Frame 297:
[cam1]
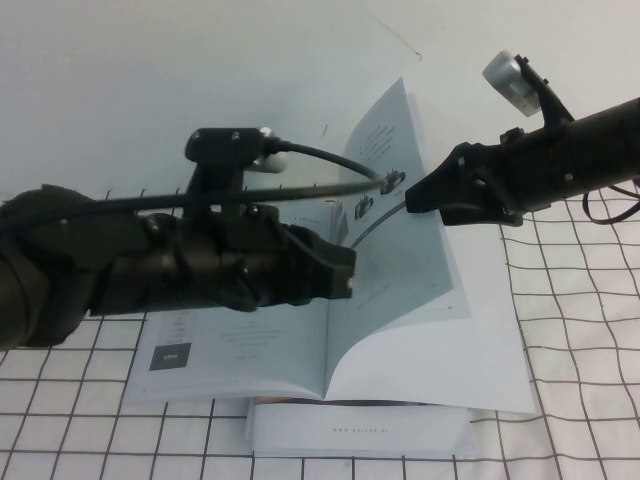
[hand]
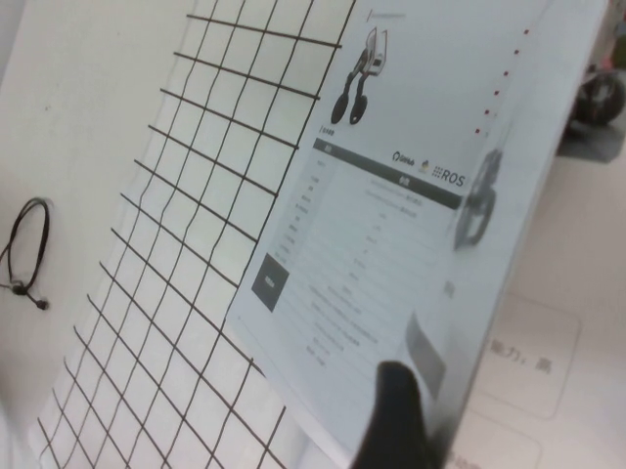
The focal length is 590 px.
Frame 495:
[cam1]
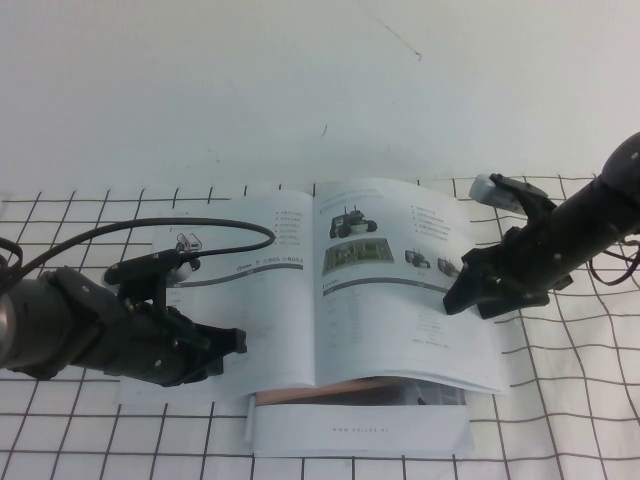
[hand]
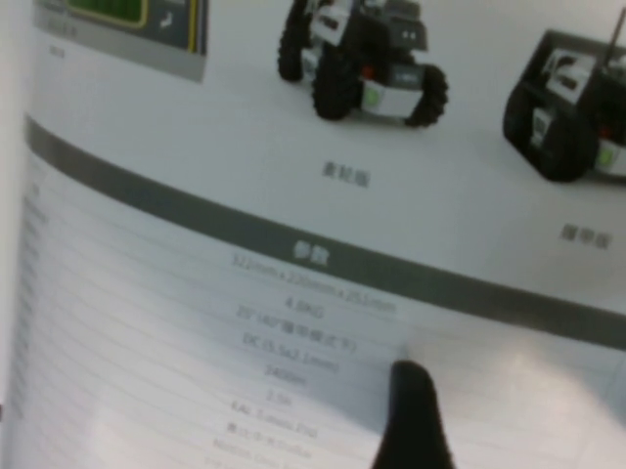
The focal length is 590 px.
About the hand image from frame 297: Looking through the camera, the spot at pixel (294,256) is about 41.9 cm away.
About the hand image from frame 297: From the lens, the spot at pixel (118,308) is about 61.5 cm away.
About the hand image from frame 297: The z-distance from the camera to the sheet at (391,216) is 34.2 cm.
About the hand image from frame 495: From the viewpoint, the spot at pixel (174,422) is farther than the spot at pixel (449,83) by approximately 4.2 cm.
